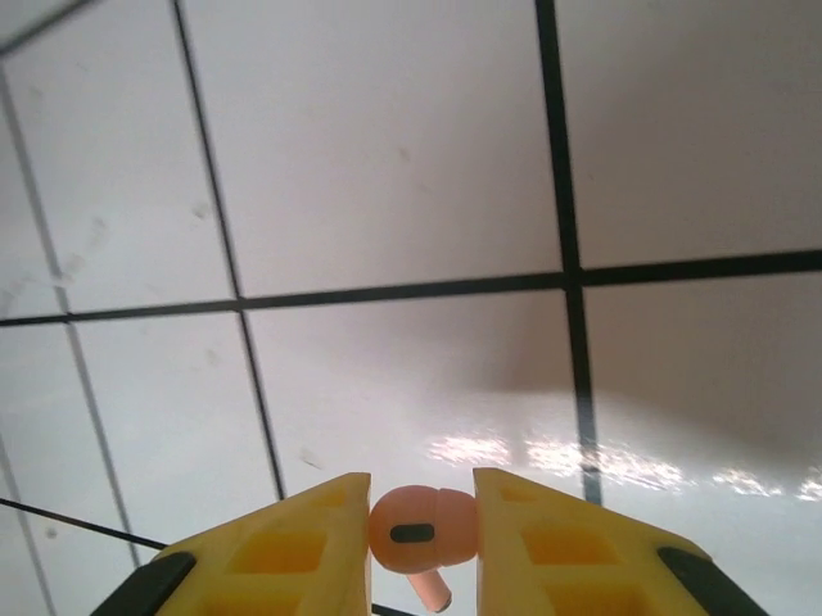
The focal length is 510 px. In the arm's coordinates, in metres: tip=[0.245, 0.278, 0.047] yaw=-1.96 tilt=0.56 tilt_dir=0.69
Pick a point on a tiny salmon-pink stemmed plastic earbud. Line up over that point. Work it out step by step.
Tiny salmon-pink stemmed plastic earbud: pixel (420, 525)
Going straight down, the gripper lands at: (421, 500)
Offset right in the image ≈ 0.003 m
Offset up in the image ≈ 0.000 m
Image right, in the arm's axes = (cos(yaw), sin(yaw)) = (cos(-1.96), sin(-1.96)) = (-0.379, -0.925)
Image up, in the arm's axes = (-sin(yaw), cos(yaw)) = (0.925, -0.379)
Move = offset right · image right + offset up · image up = 0.003 · (-0.379, -0.925) + 0.000 · (0.925, -0.379) = (-0.001, -0.003) m
New position = tip + move = (0.245, 0.278) + (-0.001, -0.003) = (0.244, 0.275) m
Distance to move = √((-0.001)² + (-0.003)²) = 0.003 m
Lined up before moving (within 0.02 m)? 0.003 < 0.02, so yes
